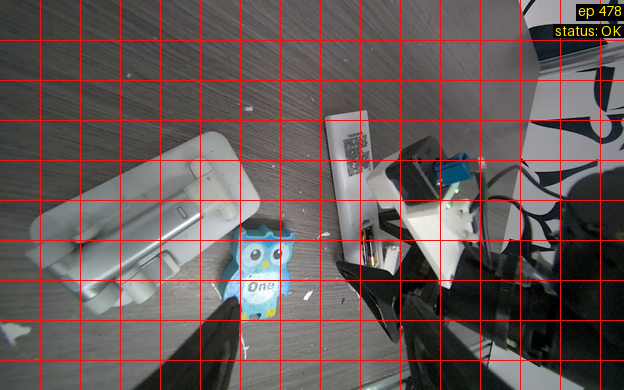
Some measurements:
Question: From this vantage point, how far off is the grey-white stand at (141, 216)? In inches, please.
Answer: 4.9 inches

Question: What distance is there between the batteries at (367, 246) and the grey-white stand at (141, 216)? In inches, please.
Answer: 7.8 inches

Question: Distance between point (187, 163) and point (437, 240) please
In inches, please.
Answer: 7.1 inches

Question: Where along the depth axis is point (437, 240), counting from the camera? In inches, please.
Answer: 6.3 inches

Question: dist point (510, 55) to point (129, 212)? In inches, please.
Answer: 26.9 inches

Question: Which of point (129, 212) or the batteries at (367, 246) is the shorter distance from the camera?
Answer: point (129, 212)

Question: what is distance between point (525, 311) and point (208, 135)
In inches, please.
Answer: 9.0 inches

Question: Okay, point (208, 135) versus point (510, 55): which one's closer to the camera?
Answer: point (208, 135)

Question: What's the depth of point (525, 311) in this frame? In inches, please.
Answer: 5.2 inches

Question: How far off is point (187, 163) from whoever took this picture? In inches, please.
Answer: 5.5 inches

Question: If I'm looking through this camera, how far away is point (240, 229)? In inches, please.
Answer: 6.6 inches

